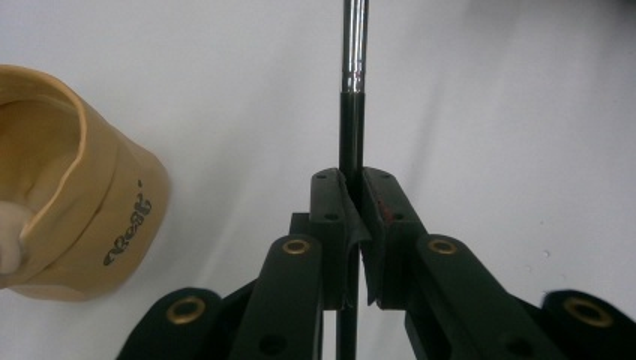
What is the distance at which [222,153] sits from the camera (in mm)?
193

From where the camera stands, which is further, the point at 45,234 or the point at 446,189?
the point at 446,189

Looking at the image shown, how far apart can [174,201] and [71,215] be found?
71mm

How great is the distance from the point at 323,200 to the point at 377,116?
14.2cm

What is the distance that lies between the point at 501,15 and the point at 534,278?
18.4cm

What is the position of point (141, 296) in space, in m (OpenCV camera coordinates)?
(-0.092, 0.060, 0.168)

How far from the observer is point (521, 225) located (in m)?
0.190

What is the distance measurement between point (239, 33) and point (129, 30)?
7.2 cm

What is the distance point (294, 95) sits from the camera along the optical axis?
0.208 metres

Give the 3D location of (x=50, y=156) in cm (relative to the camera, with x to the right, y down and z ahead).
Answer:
(-13.8, -1.2, 16.6)

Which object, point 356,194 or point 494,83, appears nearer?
point 356,194

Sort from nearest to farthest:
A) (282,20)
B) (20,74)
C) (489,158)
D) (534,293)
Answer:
(20,74) < (534,293) < (489,158) < (282,20)

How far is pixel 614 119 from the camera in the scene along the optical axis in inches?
8.45

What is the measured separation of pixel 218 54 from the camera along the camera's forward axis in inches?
8.41

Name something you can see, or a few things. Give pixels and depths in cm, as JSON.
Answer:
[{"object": "shaft", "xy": [354, 45], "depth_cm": 8.5}]

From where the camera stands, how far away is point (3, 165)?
148 millimetres

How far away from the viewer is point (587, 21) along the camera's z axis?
0.780 ft

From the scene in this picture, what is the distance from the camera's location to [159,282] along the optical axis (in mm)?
170
